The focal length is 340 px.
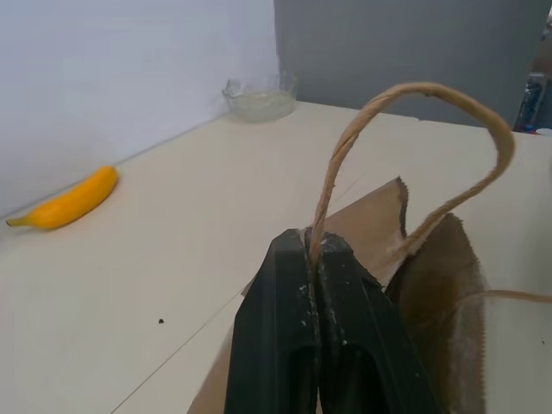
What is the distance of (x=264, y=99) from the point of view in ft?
2.327

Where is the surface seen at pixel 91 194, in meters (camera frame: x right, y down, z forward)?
(-0.268, -0.023, 0.492)

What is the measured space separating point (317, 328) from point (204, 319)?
0.270 metres

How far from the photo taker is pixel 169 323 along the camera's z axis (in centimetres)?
30.9

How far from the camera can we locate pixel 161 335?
29.8 cm

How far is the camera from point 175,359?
0.278 metres

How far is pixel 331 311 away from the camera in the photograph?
0.203 ft

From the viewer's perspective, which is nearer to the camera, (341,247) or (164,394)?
(341,247)

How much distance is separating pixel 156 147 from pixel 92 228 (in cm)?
25.7

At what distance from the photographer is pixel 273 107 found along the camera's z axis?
0.703 metres

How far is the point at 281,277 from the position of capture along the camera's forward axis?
0.227 ft

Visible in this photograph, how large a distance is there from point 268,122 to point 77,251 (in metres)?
0.429

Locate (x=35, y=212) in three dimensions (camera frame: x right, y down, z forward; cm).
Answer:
(-32.4, 0.3, 45.4)

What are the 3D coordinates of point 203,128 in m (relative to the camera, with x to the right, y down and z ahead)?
(-0.155, -0.173, 0.716)

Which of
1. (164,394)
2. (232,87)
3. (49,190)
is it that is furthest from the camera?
(232,87)

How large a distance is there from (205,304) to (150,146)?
0.439 m

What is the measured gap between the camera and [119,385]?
265 mm

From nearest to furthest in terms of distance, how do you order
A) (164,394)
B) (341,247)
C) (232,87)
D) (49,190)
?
1. (341,247)
2. (164,394)
3. (49,190)
4. (232,87)

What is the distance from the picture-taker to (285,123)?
0.682 metres

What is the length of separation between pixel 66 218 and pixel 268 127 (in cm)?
38.6

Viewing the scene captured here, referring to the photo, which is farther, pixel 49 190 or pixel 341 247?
pixel 49 190

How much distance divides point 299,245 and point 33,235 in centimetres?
50.4
